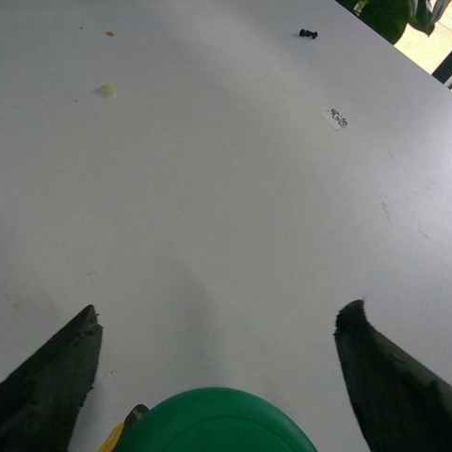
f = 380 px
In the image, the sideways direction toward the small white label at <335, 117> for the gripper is right.
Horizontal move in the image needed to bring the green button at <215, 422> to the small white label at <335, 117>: right.
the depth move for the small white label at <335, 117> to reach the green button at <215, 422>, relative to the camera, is closer
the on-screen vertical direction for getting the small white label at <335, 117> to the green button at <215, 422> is down
